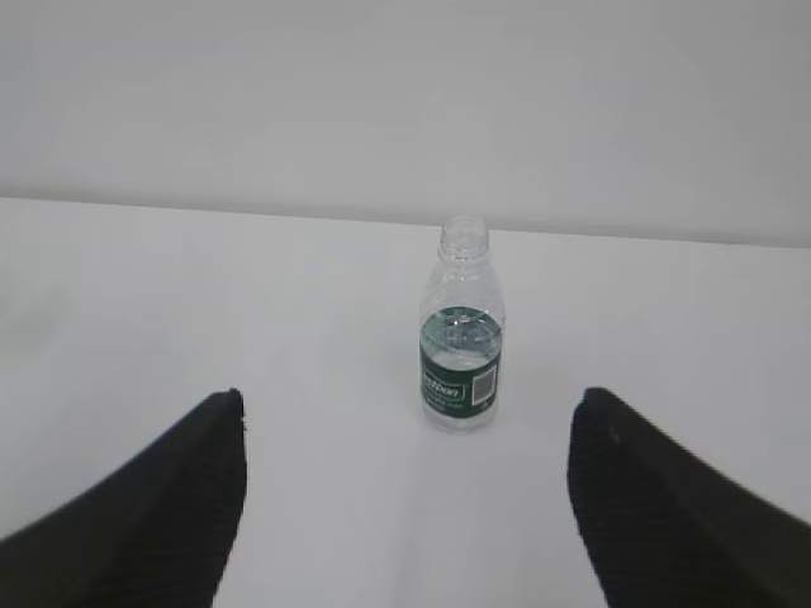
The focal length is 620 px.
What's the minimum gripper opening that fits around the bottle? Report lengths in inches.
My estimate is 2.2 inches.
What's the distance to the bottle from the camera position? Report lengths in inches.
Roughly 15.6 inches.
